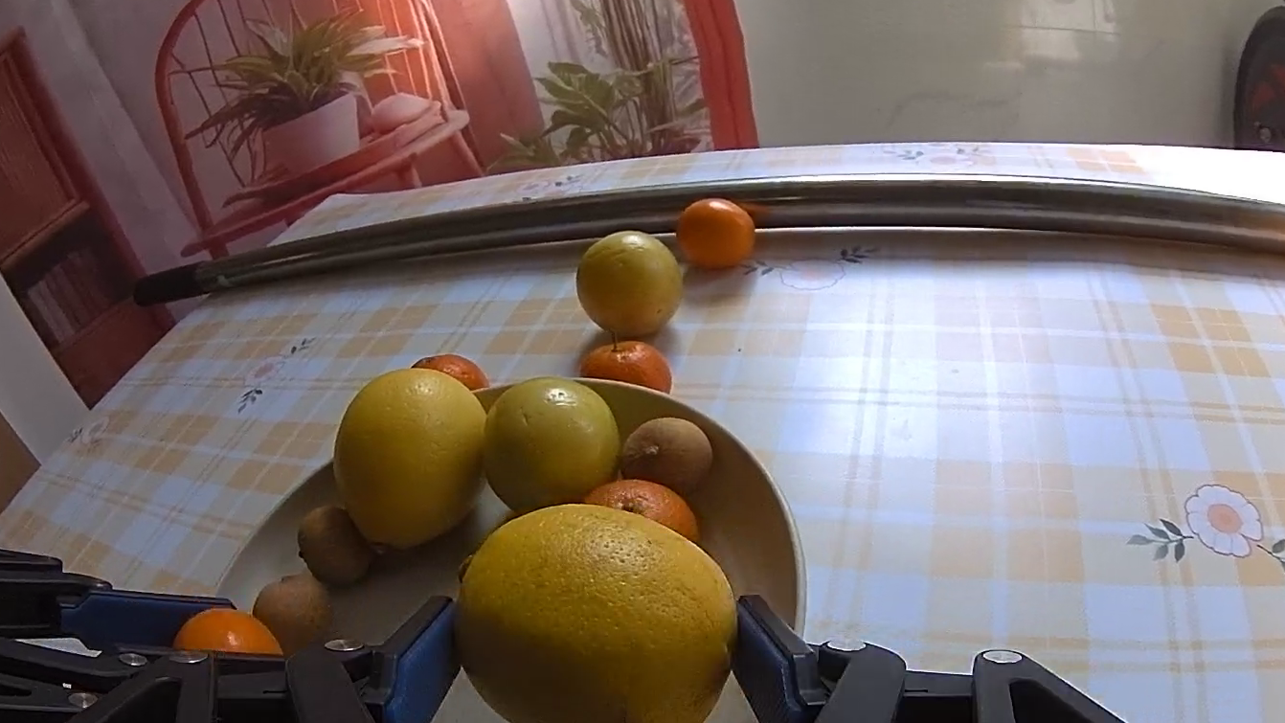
Q: How broad is the small orange at (716,231)? [m] Answer in JSON.
A: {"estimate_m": 0.039}
Q: Find the depth of the yellow-green fruit at (594,620). [m] Answer in JSON.
A: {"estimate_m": 0.116}
Q: What's the depth of the small orange at (716,231) in this frame? [m] Answer in JSON.
A: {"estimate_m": 0.332}
Q: Kindly provide the distance between the yellow-green fruit at (594,620) and the small orange at (716,231). [m] Answer in JSON.
A: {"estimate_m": 0.259}
